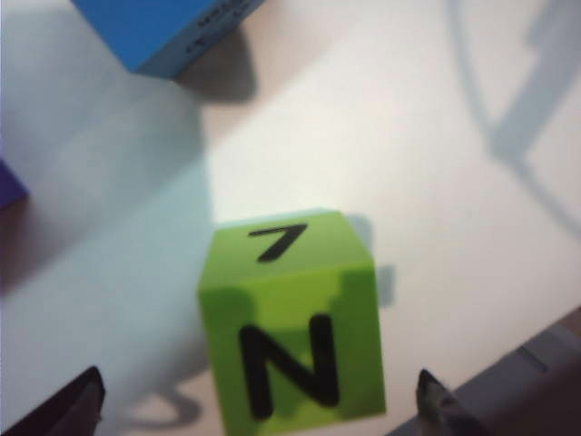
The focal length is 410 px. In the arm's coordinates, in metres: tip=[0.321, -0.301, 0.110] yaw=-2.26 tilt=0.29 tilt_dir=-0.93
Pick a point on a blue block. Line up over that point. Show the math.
Blue block: at (156, 36)
Where the gripper would land: (259, 343)
Offset right in the image ≈ -0.024 m
Offset up in the image ≈ 0.078 m
Image right, in the arm's axes = (cos(yaw), sin(yaw)) = (cos(-2.26), sin(-2.26)) = (-0.636, -0.772)
Image up, in the arm's axes = (-sin(yaw), cos(yaw)) = (0.772, -0.636)
Move = offset right * image right + offset up * image up = -0.024 * (-0.636, -0.772) + 0.078 * (0.772, -0.636) = (0.075, -0.031) m
Goal = tip + move = (0.321, -0.301) + (0.075, -0.031) = (0.396, -0.332) m
Length of the move = sqrt(0.075^2 + (-0.031)^2) = 0.081 m
Already lined up (within 0.02 m)? 0.081 >= 0.02, so no
